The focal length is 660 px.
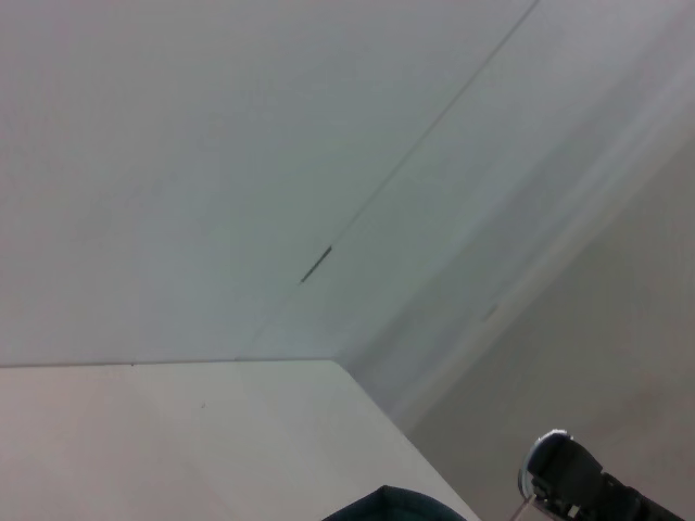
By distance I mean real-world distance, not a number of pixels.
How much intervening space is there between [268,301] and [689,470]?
4.572 feet

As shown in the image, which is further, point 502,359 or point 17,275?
point 502,359

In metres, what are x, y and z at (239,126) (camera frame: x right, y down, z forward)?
(-0.059, -0.080, 0.386)

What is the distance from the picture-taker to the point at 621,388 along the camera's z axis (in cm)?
158.2

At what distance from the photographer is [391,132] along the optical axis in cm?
51.4

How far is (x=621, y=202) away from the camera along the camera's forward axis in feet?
4.882

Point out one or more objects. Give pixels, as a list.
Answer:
- bag (393, 508)

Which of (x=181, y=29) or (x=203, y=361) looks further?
(x=203, y=361)

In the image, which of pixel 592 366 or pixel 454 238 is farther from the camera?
pixel 592 366

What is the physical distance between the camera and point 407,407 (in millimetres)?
1401

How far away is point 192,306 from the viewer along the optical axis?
494mm

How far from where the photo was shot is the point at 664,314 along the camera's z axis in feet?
5.100

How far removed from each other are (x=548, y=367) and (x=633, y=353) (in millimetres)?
194

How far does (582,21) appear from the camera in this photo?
617mm

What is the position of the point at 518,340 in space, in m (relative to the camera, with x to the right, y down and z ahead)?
(0.434, 0.187, 1.621)

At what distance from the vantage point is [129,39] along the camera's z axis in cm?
29.6

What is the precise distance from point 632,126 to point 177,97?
0.884m

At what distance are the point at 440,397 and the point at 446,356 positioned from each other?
0.374 m
